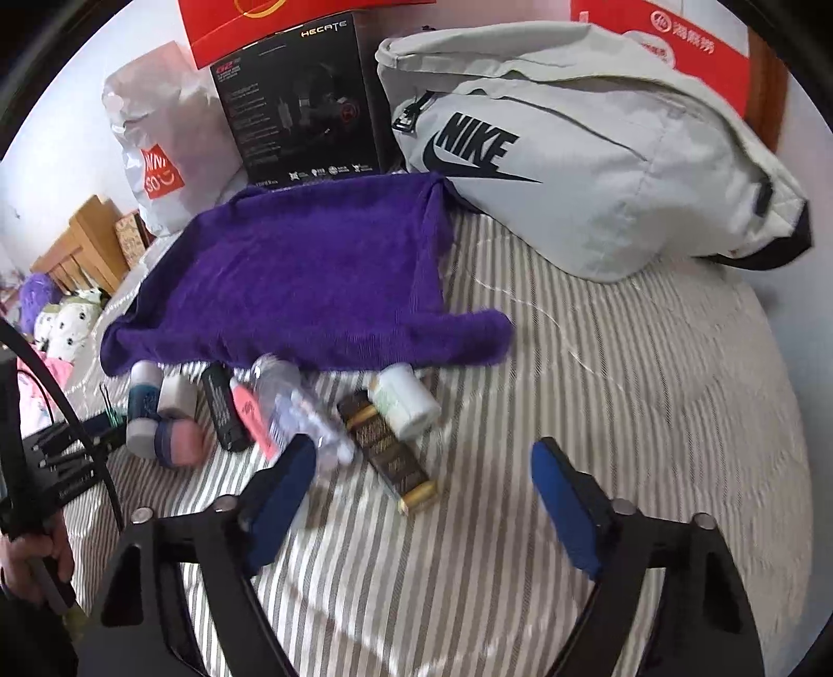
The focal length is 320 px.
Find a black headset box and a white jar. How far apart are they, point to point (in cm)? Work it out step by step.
Black headset box: at (307, 104), depth ≈ 28.5 cm
White jar: at (409, 401), depth ≈ 16.4 cm
Gap in the image plane ≈ 35.6 cm
Depth gap = 28.5 − 16.4 = 12.1 cm
Distance = √(gap in the image plane² + depth gap²) = √(35.6² + 12.1²) = 37.6 cm
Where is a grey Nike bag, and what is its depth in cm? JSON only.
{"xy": [573, 157], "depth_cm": 16.7}
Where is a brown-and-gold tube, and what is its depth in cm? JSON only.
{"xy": [388, 451], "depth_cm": 16.7}
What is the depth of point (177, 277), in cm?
29.5
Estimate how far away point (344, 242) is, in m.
0.283
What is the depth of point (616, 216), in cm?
17.3
